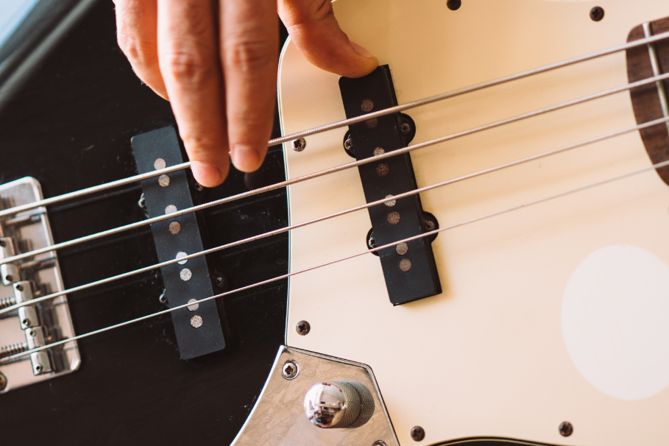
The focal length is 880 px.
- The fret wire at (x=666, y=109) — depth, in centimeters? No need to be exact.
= 32
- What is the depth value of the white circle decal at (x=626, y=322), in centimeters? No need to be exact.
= 33
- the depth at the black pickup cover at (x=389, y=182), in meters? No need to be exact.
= 0.36
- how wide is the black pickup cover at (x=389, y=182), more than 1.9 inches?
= Nope
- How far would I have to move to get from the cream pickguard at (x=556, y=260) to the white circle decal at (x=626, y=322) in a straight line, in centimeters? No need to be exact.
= 3
